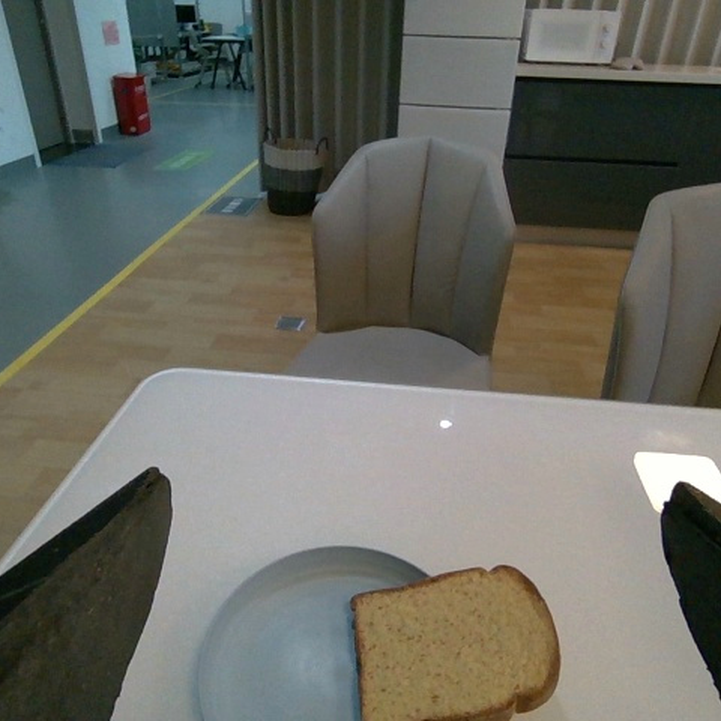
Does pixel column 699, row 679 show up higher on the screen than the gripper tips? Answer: No.
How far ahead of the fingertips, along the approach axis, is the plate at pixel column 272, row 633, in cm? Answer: 22.6 centimeters.
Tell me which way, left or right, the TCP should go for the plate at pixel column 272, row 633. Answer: Left.
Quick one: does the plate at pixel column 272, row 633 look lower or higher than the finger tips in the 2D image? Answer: Lower.
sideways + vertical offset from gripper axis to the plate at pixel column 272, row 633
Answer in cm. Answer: Left by 7.7 centimeters, down by 34.6 centimeters.
